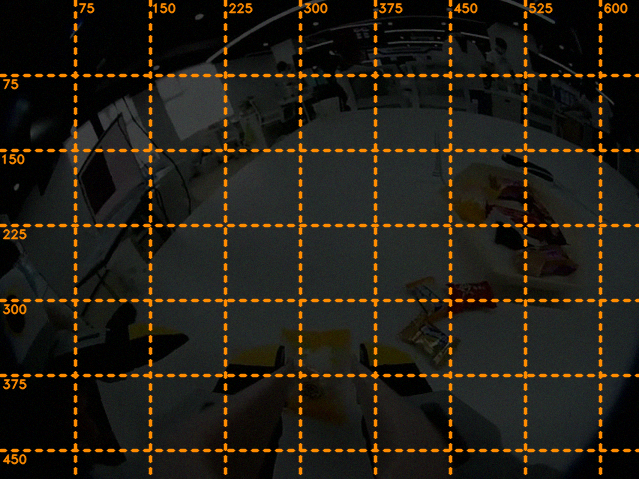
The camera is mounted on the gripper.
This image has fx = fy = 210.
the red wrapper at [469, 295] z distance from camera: 134 mm
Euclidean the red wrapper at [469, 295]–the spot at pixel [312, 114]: 3951 mm
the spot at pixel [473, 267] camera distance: 161 mm
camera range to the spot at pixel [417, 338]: 132 mm
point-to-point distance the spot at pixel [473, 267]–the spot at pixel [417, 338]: 91 mm
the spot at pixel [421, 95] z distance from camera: 1169 mm
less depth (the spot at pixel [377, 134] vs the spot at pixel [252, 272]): the spot at pixel [252, 272]
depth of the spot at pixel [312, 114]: 3244 mm
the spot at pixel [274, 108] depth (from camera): 2835 mm
